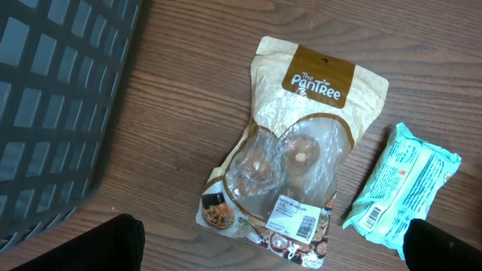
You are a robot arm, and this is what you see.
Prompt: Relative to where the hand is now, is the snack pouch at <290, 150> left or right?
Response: Easy: right.

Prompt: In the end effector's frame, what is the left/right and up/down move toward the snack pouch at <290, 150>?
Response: It's 2.0 cm right and 6.7 cm down.

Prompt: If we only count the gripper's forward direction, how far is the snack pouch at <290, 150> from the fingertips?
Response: Roughly 17.5 cm.

